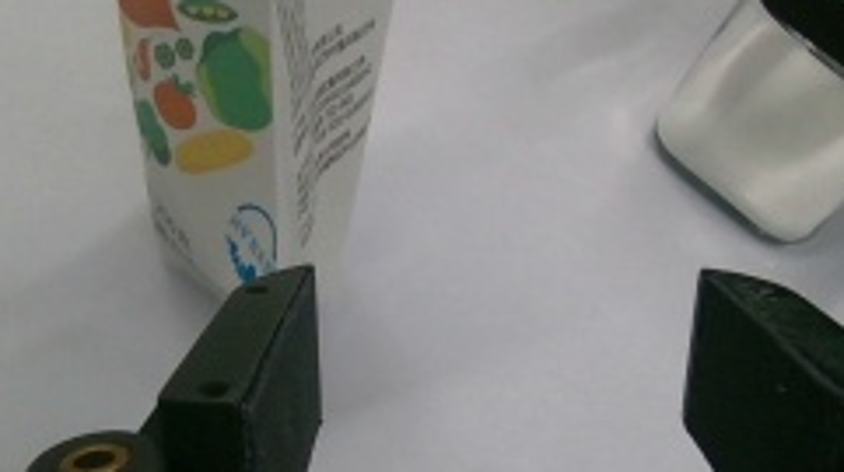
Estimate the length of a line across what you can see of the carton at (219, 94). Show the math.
Real span ≈ 5.1 cm
Edges: (134, 94), (372, 94)
Apparent span = 372 - 134 = 238 px
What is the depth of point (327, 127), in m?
0.16
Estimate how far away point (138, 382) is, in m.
0.18
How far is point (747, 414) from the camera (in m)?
0.09
